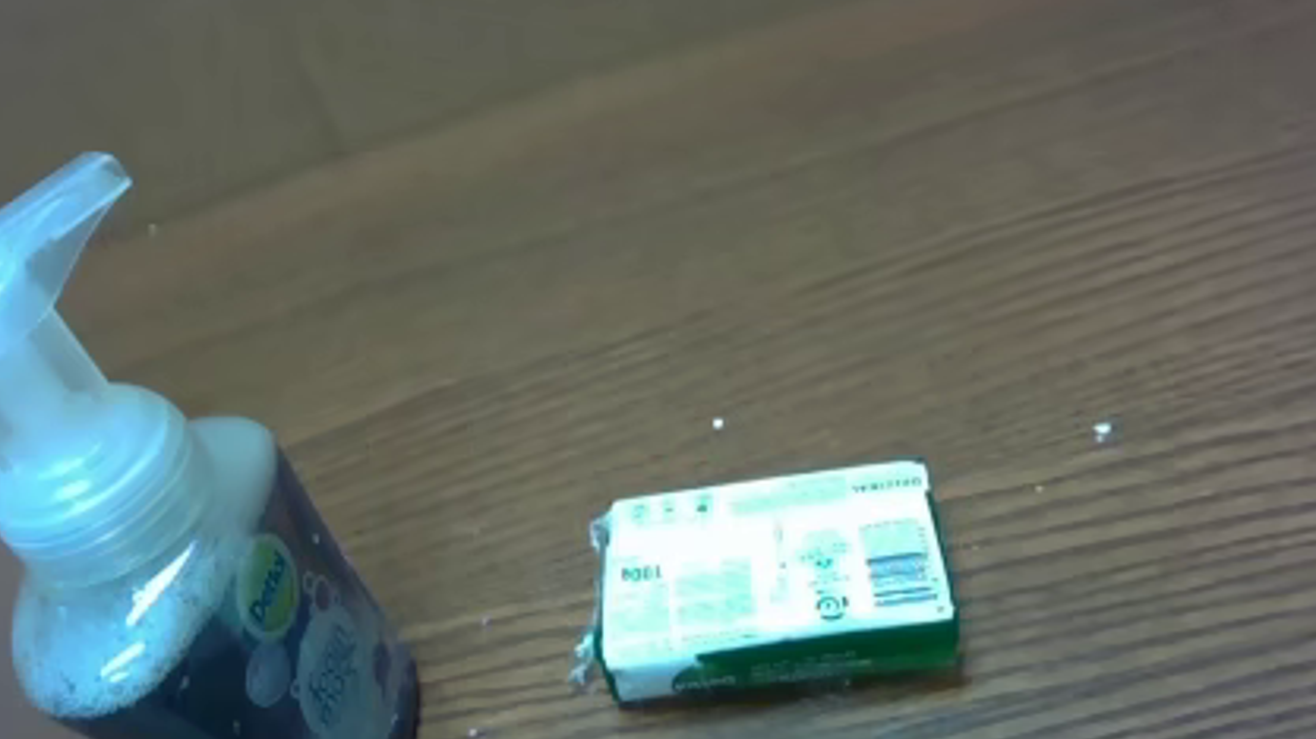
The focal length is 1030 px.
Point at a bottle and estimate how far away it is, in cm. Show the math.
Pixel: (213, 655)
Edges: (13, 640), (293, 474)
Span in pixels = √((293 - 13)² + (640 - 474)²) = 326 px
Physical span ≈ 6.7 cm
Distance from the camera = focal length · physical span / span in pixels = 1030 · 6.7 / 326 = 21.2 cm
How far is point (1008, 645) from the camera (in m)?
0.254
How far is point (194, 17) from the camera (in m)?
0.535
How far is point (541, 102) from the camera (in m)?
0.563
